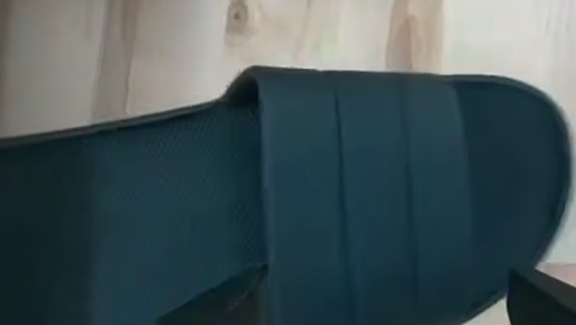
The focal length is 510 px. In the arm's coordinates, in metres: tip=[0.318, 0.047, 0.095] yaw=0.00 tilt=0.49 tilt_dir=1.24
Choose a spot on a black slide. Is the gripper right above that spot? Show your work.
Black slide: at (369, 180)
Spot straight below the gripper: (358, 279)
Gap right in the picture ≈ 0.003 m
Gap up in the picture ≈ 0.029 m
Picture right, in the arm's axes = (cos(yaw), sin(yaw)) = (cos(0.00), sin(0.00)) = (1.000, 0.000)
Picture up, in the arm's axes = (-sin(yaw), cos(yaw)) = (0.000, 1.000)
Move = gap right × picture right + gap up × picture up = 0.003 × (1.000, 0.000) + 0.029 × (0.000, 1.000) = (0.003, 0.029) m
Target = tip + move = (0.318, 0.047) + (0.003, 0.029) = (0.321, 0.076) m
Distance to move = √(0.003² + 0.029²) = 0.029 m
Lined up (within 0.02 m)? 0.029 ≥ 0.02, so no
